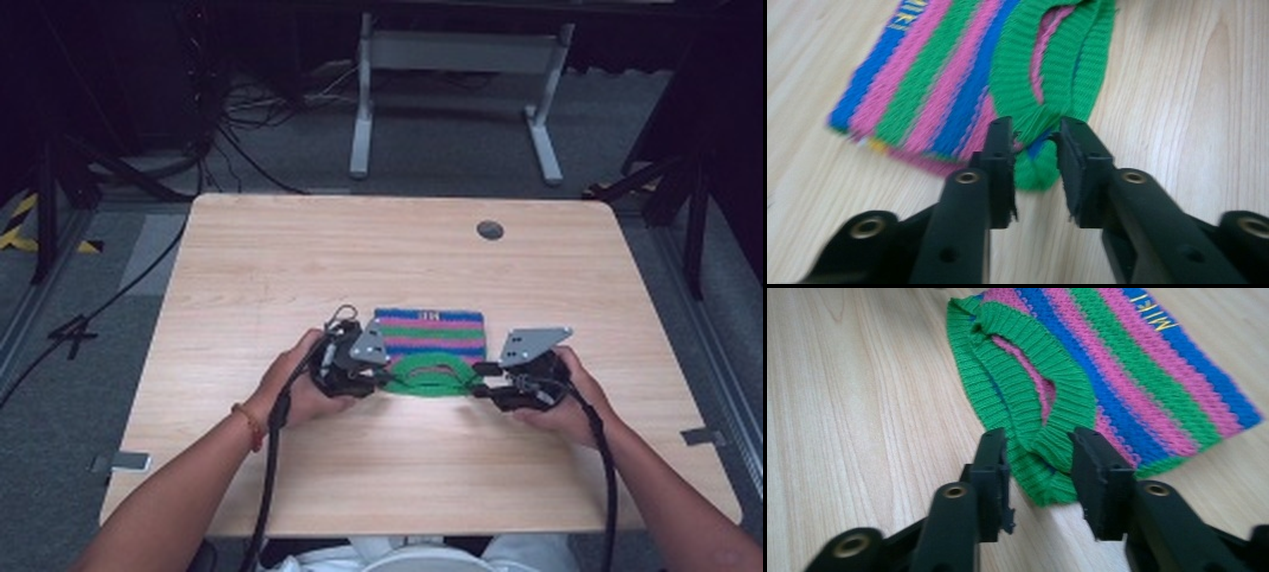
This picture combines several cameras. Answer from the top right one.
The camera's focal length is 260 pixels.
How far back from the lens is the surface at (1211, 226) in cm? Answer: 6.4 cm
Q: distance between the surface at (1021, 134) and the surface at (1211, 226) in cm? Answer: 8.3 cm
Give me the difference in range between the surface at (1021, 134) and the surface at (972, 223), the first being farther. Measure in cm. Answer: 6.8 cm
